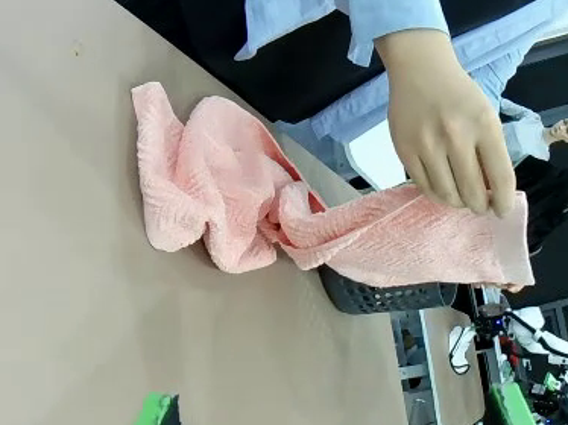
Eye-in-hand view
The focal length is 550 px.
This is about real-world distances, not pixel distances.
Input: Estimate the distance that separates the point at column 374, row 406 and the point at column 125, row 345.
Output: Around 66.8cm.
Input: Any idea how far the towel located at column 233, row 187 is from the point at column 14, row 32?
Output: Around 32.5cm.
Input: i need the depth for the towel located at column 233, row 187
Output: Around 68.1cm.
